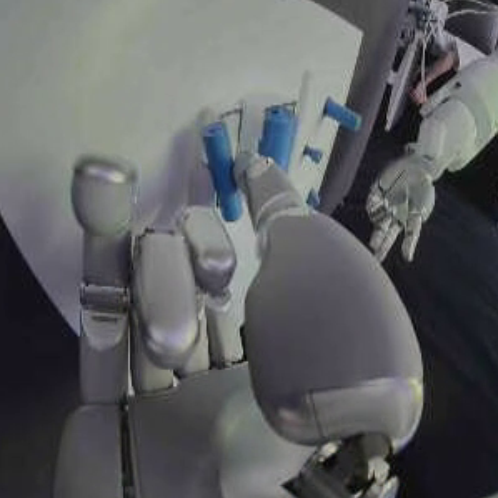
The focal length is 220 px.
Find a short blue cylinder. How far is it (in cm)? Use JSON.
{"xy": [277, 137], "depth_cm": 15.1}
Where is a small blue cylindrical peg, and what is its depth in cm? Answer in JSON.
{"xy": [340, 115], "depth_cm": 22.7}
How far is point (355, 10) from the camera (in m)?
0.21
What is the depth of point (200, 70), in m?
0.11
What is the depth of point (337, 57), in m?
0.23
